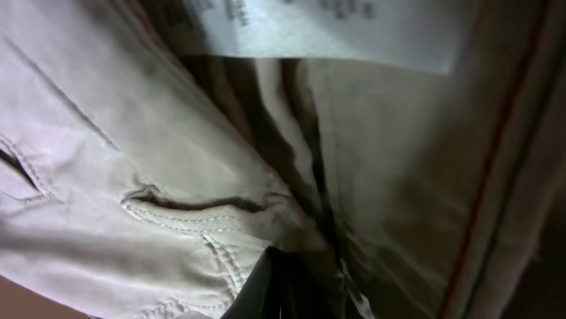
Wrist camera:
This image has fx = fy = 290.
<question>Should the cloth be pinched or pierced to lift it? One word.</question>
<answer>Pinch</answer>
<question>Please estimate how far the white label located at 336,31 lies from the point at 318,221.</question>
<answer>~5.2 centimeters</answer>
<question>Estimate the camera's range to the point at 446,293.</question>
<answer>~7.9 centimeters</answer>
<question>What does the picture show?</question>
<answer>It shows a close-up of crumpled, pale stitched fabric, likely a garment, with a printed label at the top.</answer>
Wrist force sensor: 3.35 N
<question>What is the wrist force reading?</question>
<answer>The wrist force sensor reads 3.35 N.</answer>
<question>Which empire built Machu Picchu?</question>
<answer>The Inca Empire</answer>
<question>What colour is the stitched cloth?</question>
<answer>The cloth is a pale beige.</answer>
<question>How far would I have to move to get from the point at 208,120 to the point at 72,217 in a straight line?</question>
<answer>~8.2 centimeters</answer>
